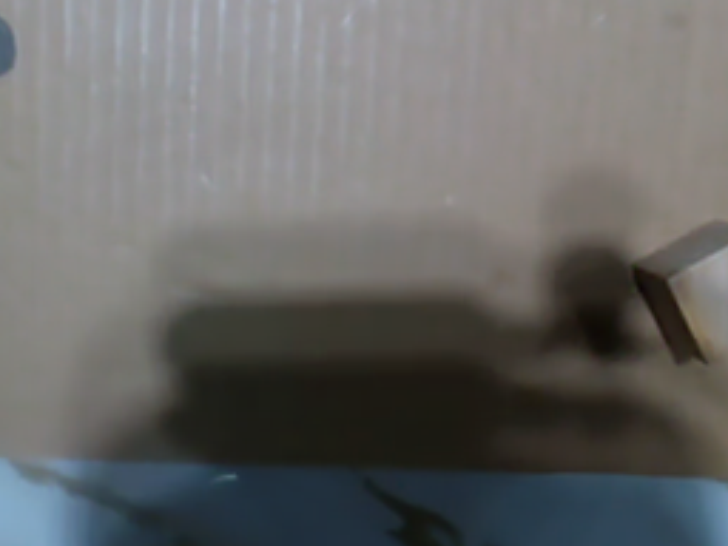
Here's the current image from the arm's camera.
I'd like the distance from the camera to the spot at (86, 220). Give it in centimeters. It's roughly 40.0 cm from the lens.
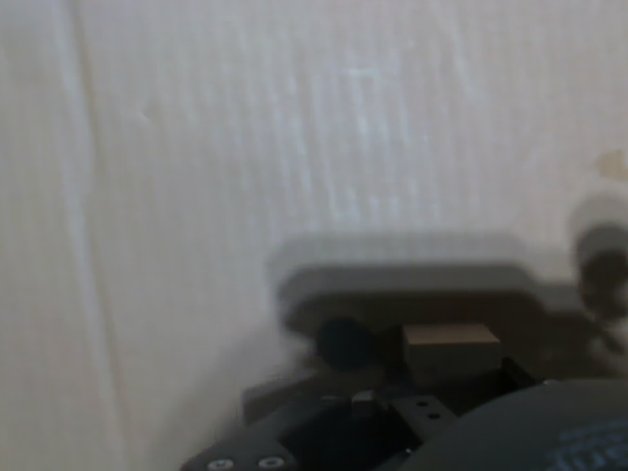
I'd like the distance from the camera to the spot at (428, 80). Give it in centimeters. It's roughly 22.0 cm from the lens.
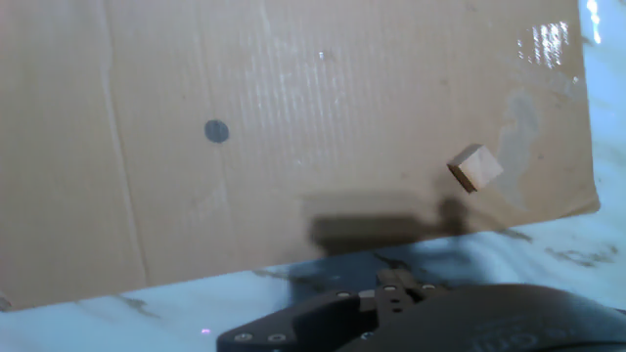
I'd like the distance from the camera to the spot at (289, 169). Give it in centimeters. It's roughly 41.3 cm from the lens.
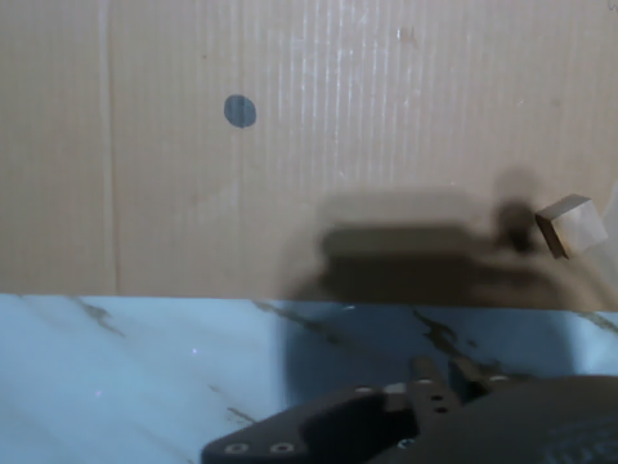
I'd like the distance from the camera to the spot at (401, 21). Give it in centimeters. It's roughly 38.5 cm from the lens.
